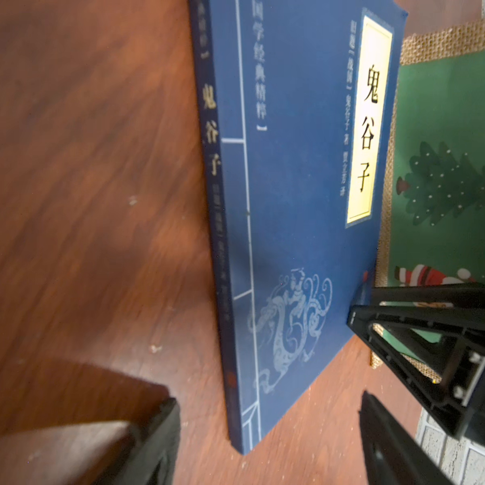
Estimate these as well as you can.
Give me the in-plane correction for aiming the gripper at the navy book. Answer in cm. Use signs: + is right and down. 0.9, -9.9
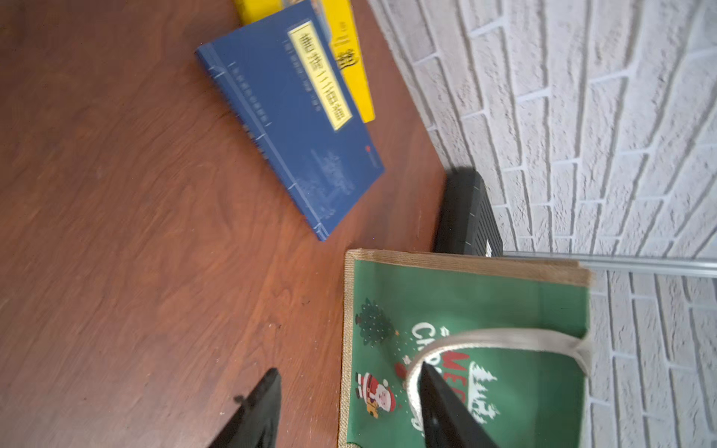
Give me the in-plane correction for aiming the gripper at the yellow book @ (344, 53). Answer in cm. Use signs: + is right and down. -1.0, -12.7
